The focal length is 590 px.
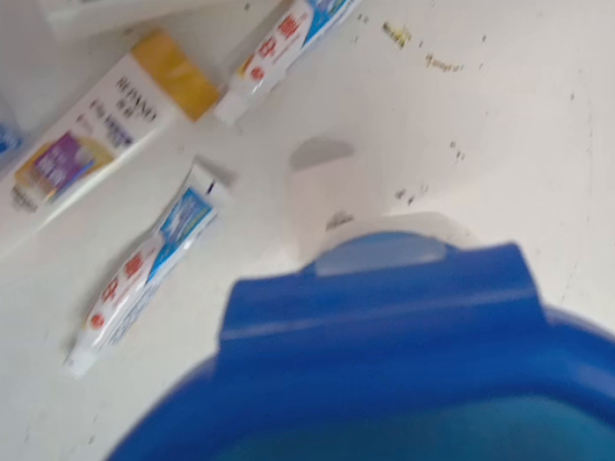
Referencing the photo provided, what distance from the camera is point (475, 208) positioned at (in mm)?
305

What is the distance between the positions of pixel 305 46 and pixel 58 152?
0.122 m

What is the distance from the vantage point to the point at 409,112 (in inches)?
11.85

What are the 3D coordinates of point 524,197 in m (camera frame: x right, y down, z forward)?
(0.119, -0.017, 0.304)

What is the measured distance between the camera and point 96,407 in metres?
0.314

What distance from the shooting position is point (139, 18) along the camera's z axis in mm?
286

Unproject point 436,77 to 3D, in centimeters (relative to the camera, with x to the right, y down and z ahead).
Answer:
(7.1, -7.6, 30.0)

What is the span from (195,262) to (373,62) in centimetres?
13.2

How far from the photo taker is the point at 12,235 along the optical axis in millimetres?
287

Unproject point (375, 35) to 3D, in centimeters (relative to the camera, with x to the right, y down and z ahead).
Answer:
(3.9, -9.6, 29.9)

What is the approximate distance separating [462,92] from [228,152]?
4.93 inches

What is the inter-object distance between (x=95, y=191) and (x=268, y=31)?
0.113 metres

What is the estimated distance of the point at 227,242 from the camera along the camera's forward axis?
307 mm

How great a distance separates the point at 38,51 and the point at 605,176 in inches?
11.73

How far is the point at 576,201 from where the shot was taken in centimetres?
30.4

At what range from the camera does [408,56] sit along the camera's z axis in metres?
0.299

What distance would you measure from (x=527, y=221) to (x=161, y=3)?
0.211m

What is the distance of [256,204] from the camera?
0.306m
